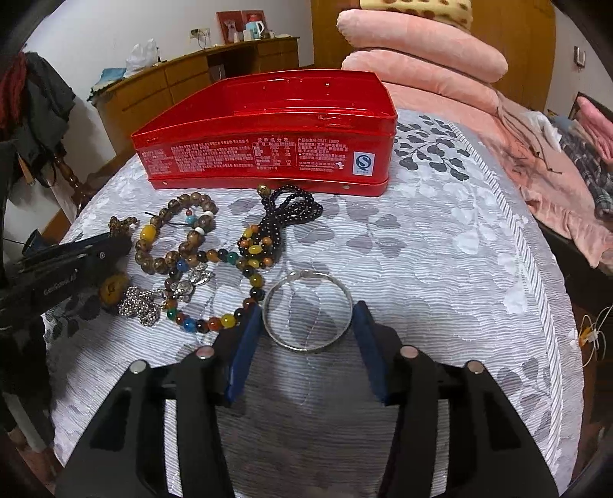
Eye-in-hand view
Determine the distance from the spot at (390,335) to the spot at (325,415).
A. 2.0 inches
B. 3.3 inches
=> A
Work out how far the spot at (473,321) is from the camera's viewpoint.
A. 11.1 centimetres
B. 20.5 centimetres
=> A
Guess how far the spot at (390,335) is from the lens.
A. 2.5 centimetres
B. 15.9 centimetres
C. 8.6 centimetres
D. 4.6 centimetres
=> C
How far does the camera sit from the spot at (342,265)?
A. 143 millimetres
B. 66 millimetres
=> A
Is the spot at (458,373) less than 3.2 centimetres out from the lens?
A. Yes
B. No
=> B
